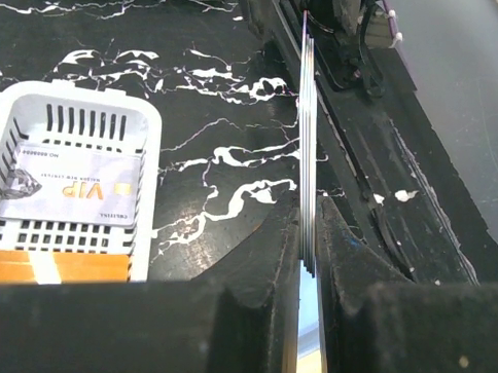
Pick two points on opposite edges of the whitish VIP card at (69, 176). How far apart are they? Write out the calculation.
True size ≈ 5.6 cm
Endpoints: (65, 221), (72, 147)
Size in pixels = √((72 - 65)² + (221 - 147)²) = 74 px
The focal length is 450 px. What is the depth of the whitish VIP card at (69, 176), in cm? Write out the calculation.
Distance = focal length · true size / size in pixels = 450 · 5.6 / 74 = 34.1 cm
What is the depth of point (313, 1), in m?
0.496
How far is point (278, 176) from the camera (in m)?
0.406
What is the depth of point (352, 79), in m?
0.495
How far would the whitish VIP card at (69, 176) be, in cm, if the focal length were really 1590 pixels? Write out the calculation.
Distance = focal length · true size / size in pixels = 1590 · 5.6 / 74 = 120.3 cm
